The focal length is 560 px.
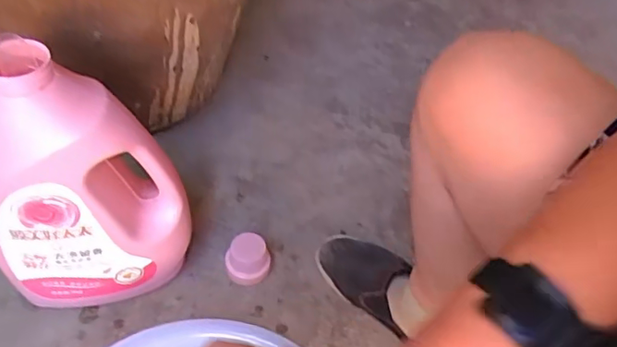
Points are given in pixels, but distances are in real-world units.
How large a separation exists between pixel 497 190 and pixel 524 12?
3.510ft

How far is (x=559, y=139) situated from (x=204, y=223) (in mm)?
575

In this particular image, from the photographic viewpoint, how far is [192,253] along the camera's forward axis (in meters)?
0.782

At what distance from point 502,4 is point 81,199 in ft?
3.629

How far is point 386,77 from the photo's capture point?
110.0 centimetres

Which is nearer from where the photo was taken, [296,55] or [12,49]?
[12,49]

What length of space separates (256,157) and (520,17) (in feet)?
2.476

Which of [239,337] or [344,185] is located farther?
[344,185]

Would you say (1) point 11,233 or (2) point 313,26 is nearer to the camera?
(1) point 11,233

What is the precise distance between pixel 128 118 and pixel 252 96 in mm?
469

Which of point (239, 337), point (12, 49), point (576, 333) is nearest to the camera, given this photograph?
point (576, 333)

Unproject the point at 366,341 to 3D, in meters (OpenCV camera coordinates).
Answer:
(0.074, 0.214, 0.716)

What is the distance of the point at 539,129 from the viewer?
35.3 centimetres

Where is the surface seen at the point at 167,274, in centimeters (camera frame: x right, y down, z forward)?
(-17.7, 12.7, 70.3)

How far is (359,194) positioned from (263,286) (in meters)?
0.226

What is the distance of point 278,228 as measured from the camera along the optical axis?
0.830 m

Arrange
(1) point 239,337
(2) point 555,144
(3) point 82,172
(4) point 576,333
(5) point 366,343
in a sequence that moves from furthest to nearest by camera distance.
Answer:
1. (5) point 366,343
2. (1) point 239,337
3. (3) point 82,172
4. (2) point 555,144
5. (4) point 576,333

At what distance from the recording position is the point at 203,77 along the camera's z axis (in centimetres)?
87.9

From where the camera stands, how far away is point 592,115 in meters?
0.353

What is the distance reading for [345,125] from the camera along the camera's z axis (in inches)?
39.29

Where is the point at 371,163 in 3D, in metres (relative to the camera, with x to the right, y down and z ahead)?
(0.105, -0.016, 0.933)

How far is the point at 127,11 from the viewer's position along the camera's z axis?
672 millimetres

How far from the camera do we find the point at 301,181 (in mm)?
899
